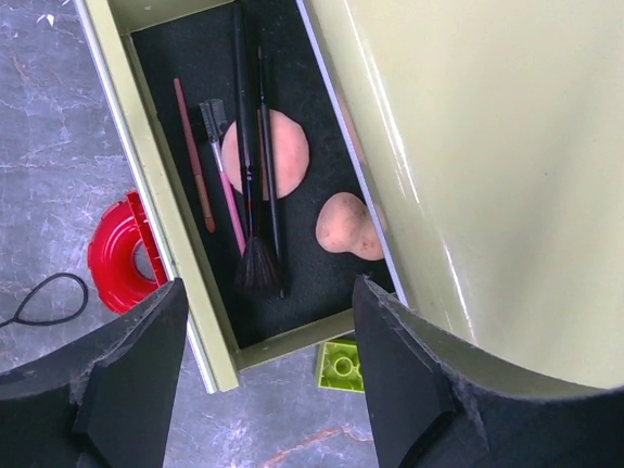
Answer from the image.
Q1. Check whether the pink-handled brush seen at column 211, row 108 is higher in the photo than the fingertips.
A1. Yes

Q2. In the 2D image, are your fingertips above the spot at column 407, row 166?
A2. No

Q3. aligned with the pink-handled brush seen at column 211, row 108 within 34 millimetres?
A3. No

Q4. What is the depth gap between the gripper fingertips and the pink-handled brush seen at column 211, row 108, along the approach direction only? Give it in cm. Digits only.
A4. 18.5

